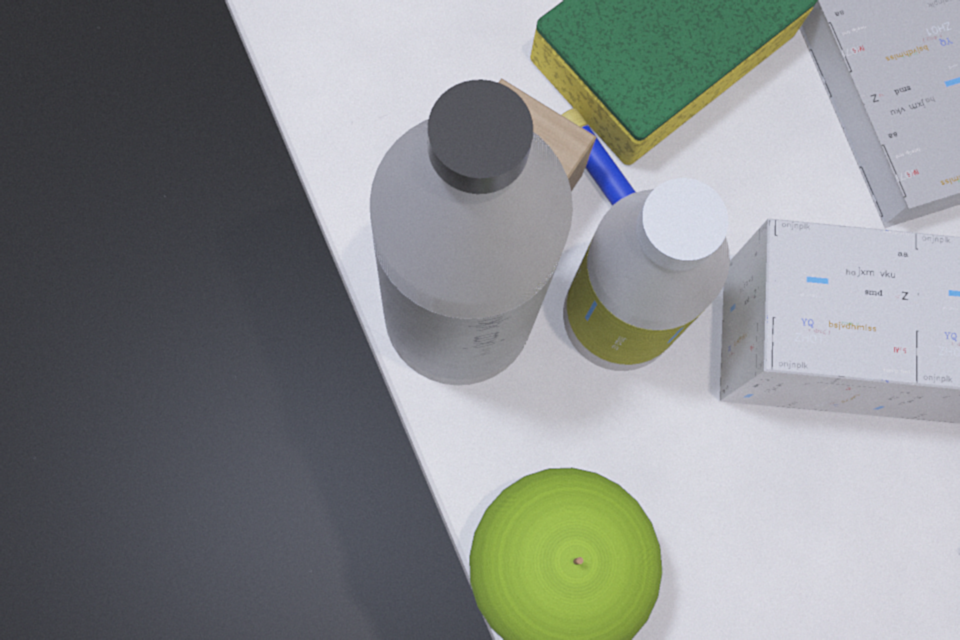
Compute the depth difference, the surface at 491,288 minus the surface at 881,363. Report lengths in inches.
-3.3
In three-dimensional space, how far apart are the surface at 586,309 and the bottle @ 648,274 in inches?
2.4
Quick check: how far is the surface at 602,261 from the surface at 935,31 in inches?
9.2
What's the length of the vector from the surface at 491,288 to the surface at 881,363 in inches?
7.1
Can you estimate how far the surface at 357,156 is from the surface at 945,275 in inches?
10.5
